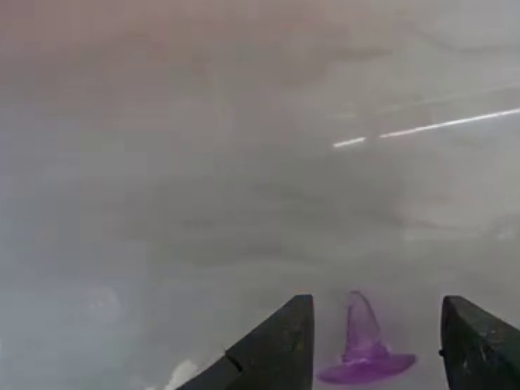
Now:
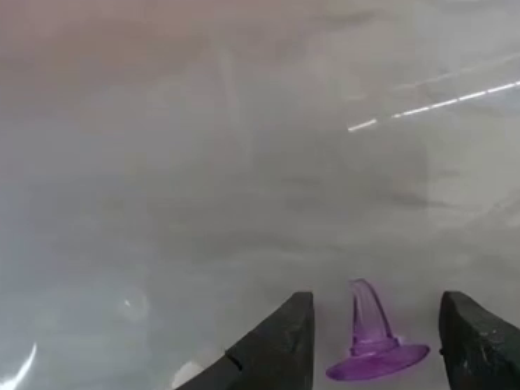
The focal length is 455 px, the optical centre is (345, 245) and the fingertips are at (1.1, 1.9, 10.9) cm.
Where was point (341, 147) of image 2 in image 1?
[332, 165]
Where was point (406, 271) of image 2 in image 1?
[393, 286]
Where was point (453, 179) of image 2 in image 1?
[437, 202]
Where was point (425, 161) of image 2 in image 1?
[411, 184]
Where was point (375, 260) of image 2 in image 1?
[362, 274]
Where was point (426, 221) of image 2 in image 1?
[410, 240]
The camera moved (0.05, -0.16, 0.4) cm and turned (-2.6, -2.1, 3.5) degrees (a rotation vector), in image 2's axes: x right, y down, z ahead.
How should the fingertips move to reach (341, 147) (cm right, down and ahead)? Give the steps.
In image 1: (332, 165)
Lens distortion: small
With the camera's turn undone = (332, 165) rotated by (2.6, 2.1, -3.5) degrees = (343, 144)
Shift in y = 144 - 147 = -3 px, too small to triangulate
Depth by eye: about 10.4 cm
Right of the camera = (x - centre x) * depth / focal length = (341 - 345) * 10.4 / 455 = -0.1 cm
Down from the camera = (y - centre y) * depth / focal length = (147 - 245) * 10.4 / 455 = -2.2 cm
From the fingertips = (right, down, depth) - fingertips = (-0.1, -2.2, 10.4) - (1.1, 1.9, 10.9) = (-1.2, -4.1, -0.5) cm
If I closed now, would that point be between the fingertips? no
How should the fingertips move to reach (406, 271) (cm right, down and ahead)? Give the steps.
In image 1: (393, 286)
Lens distortion: small
With the camera's turn undone = (393, 286) rotated by (2.6, 2.1, -3.5) degrees = (412, 262)
Shift in y = 262 - 271 = -9 px, too small to triangulate
Depth by eye: about 10.7 cm
Right of the camera = (x - centre x) * depth / focal length = (406 - 345) * 10.7 / 455 = 1.4 cm
Down from the camera = (y - centre y) * depth / focal length = (271 - 245) * 10.7 / 455 = 0.6 cm
From the fingertips = (right, down, depth) - fingertips = (1.4, 0.6, 10.7) - (1.1, 1.9, 10.9) = (0.3, -1.3, -0.2) cm
If I closed now, would that point be between the fingertips? maybe
